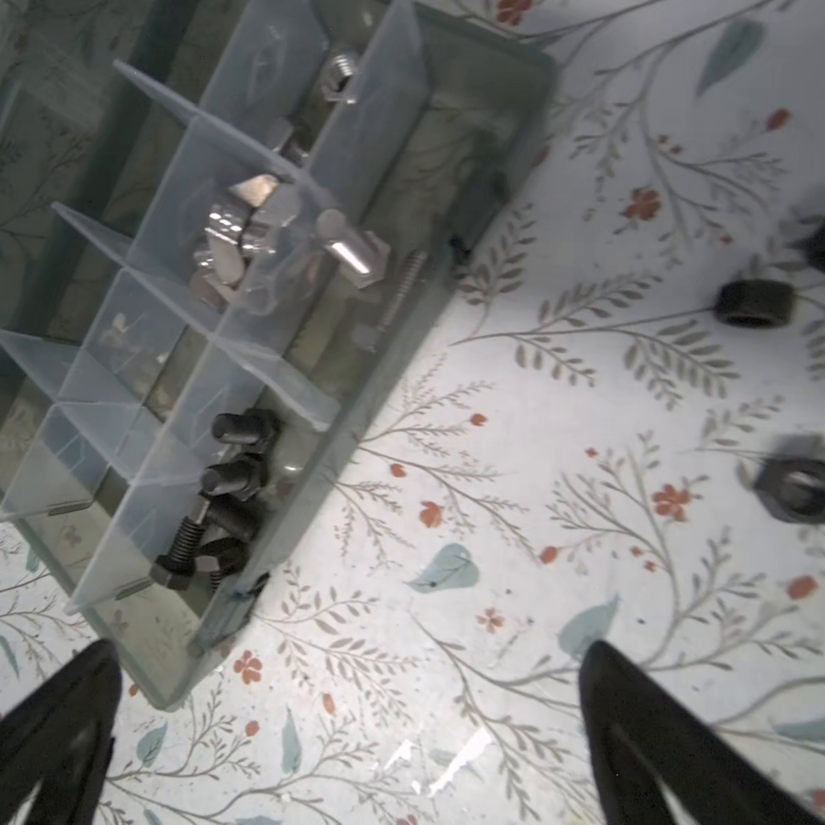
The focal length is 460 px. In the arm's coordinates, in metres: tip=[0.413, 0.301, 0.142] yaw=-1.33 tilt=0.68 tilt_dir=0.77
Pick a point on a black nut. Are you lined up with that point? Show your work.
Black nut: at (798, 488)
Going straight down, the gripper lands at: (451, 547)
Gap right in the image ≈ 0.126 m
Gap up in the image ≈ 0.029 m
Image right, in the arm's axes = (cos(yaw), sin(yaw)) = (cos(-1.33), sin(-1.33)) = (0.238, -0.971)
Image up, in the arm's axes = (-sin(yaw), cos(yaw)) = (0.971, 0.238)
Move = gap right × image right + gap up × image up = 0.126 × (0.238, -0.971) + 0.029 × (0.971, 0.238) = (0.058, -0.115) m
Goal = tip + move = (0.413, 0.301) + (0.058, -0.115) = (0.471, 0.186) m
Length of the move = √(0.058² + (-0.115)²) = 0.129 m
Lined up (within 0.02 m)? 0.129 ≥ 0.02, so no
